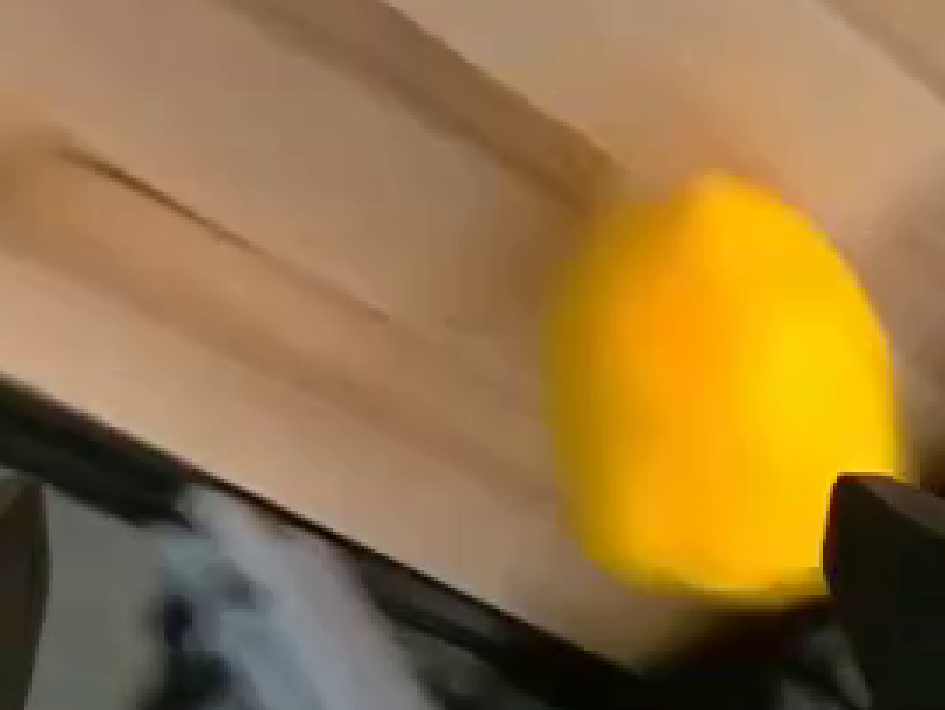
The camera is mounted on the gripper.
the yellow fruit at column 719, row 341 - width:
5 cm
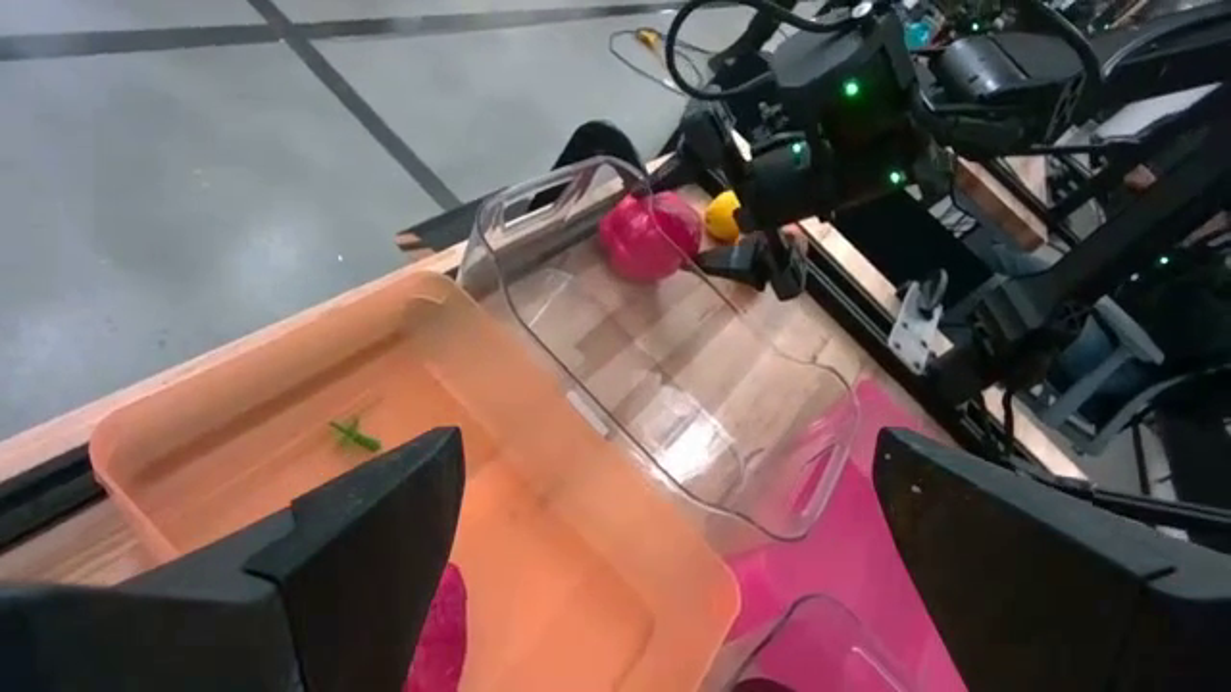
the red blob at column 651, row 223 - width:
9 cm
